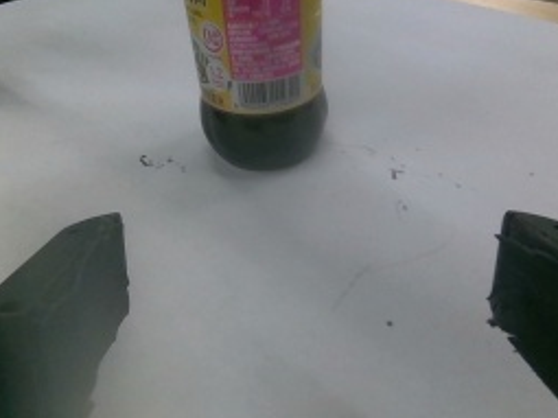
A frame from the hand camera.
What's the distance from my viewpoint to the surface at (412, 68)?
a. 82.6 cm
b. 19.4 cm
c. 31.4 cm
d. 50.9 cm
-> c.
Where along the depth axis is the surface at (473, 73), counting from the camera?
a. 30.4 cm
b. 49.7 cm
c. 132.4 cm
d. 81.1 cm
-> a.
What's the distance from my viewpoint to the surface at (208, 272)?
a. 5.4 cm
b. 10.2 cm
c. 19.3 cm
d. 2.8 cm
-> c.
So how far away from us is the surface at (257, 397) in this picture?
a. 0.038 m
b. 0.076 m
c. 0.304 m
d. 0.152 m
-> d.
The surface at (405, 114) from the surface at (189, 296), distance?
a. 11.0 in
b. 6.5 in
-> b.
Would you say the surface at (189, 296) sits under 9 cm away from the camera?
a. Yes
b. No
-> b.
